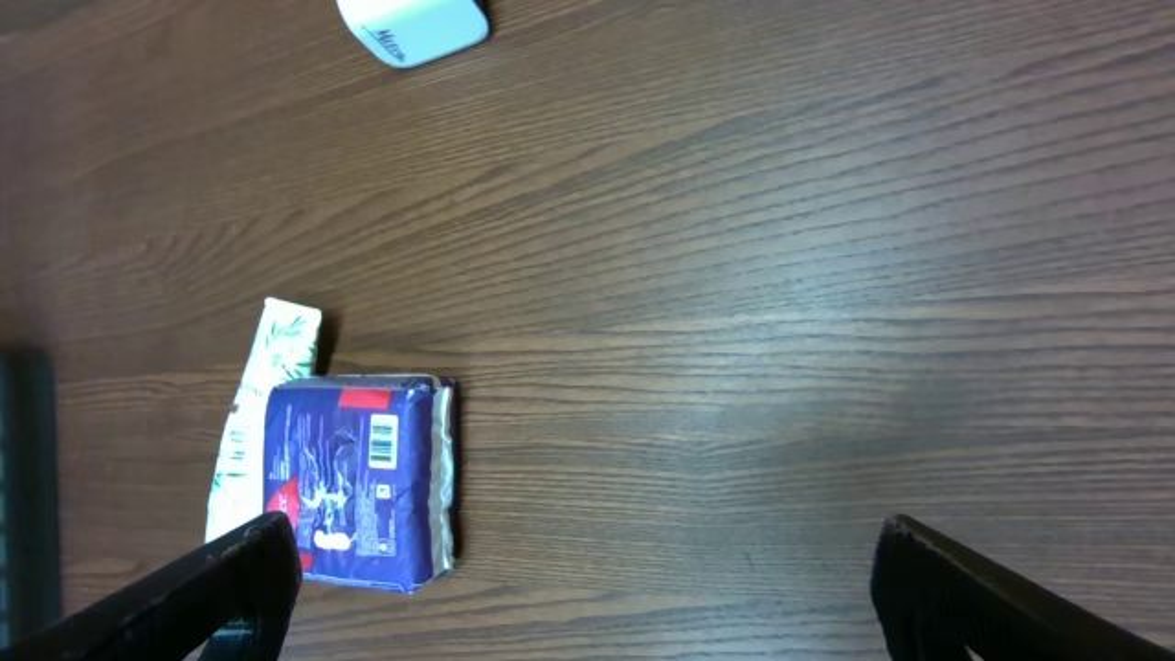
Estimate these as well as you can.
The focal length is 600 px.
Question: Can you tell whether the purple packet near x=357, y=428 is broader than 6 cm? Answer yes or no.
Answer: yes

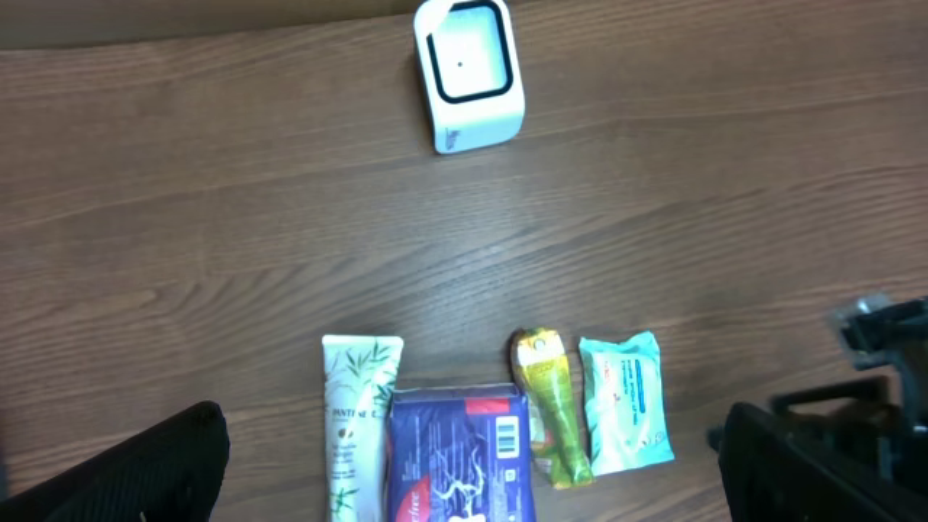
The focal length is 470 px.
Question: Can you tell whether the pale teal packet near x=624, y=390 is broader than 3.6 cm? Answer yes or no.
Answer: yes

